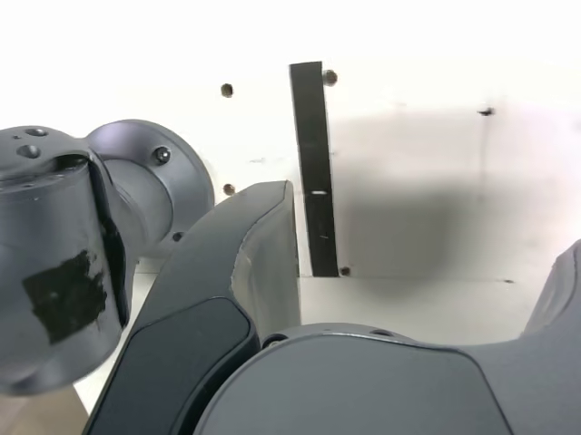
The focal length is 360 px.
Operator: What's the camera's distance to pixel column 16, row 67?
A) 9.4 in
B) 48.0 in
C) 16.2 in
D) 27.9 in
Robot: A)
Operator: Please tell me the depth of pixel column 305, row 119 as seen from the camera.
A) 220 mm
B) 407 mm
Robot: A)
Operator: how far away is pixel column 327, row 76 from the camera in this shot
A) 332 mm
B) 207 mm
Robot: B)
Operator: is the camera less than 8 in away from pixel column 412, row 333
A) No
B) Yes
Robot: A)
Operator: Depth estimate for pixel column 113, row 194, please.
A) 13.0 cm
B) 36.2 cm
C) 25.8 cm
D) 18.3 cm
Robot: D)
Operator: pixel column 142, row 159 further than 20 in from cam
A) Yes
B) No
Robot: B)
